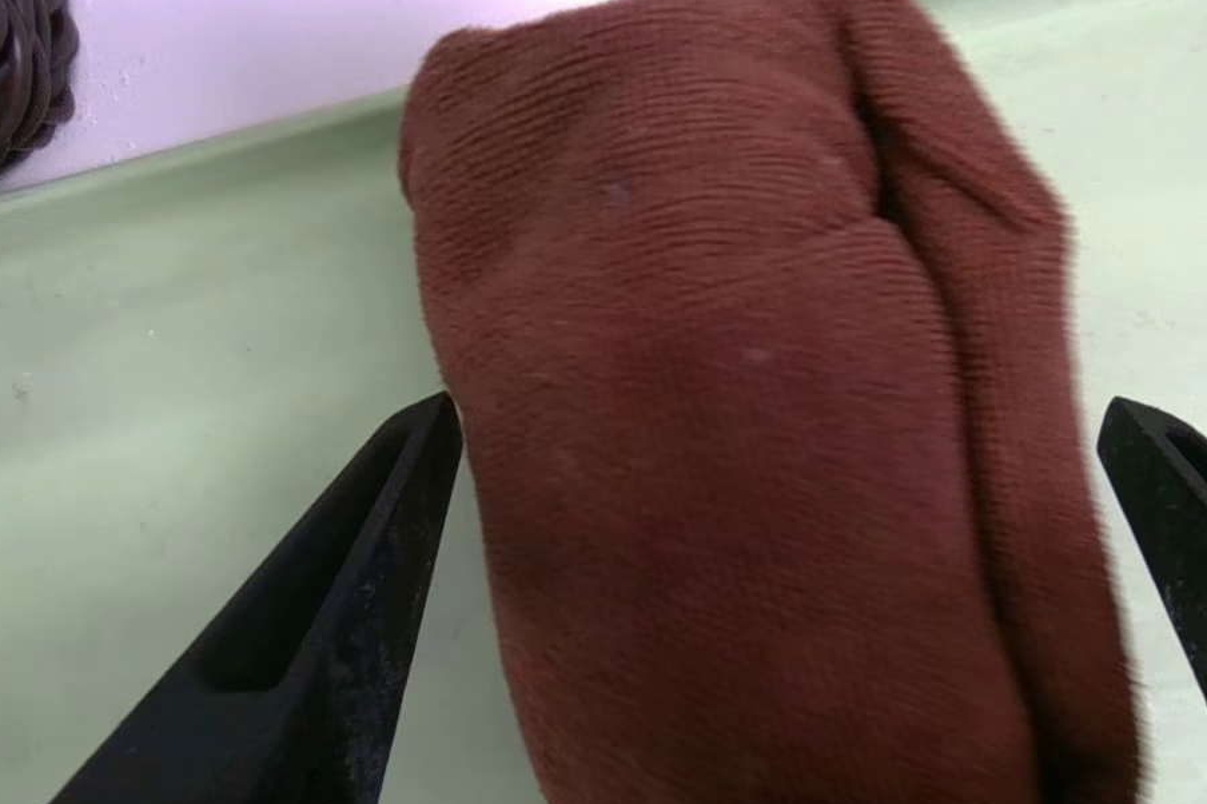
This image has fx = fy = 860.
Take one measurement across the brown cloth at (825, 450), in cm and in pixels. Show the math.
Actual size ~ 7.2 cm
Endpoints: (480, 500), (1077, 415)
Apparent size = sqrt((1077 - 480)**2 + (500 - 415)**2) = 603 px
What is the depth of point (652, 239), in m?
0.090
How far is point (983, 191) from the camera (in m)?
0.100
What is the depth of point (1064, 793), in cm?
9.6
